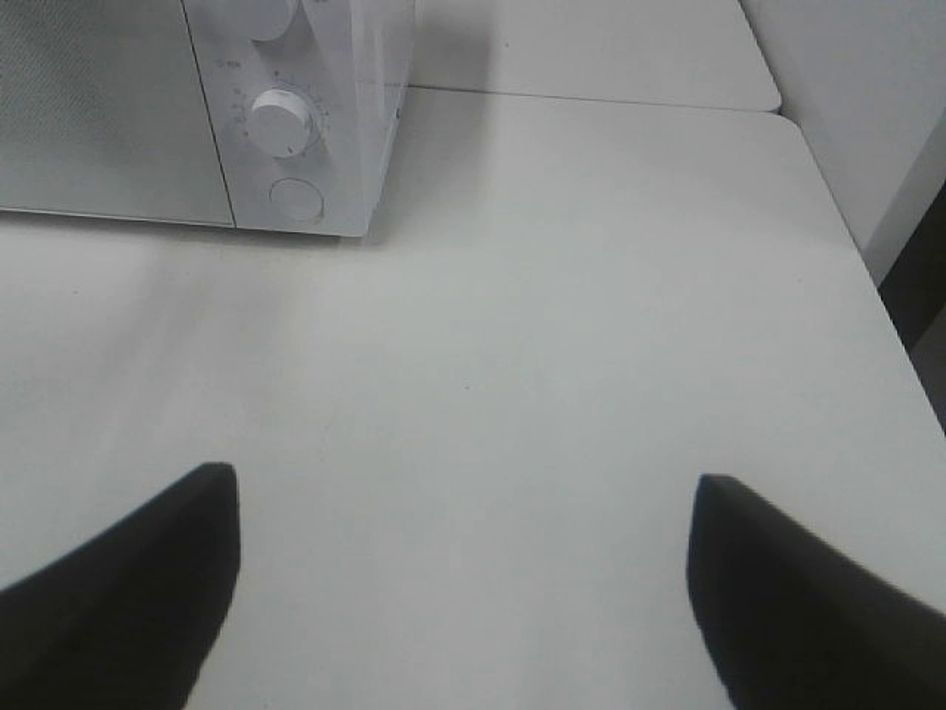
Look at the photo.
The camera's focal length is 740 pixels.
Looking from the gripper camera, is the knob or the microwave at (120, 135) the one farther from the fingertips?
The microwave
Would you say my fingertips are to the right of the button? Yes or no?
Yes
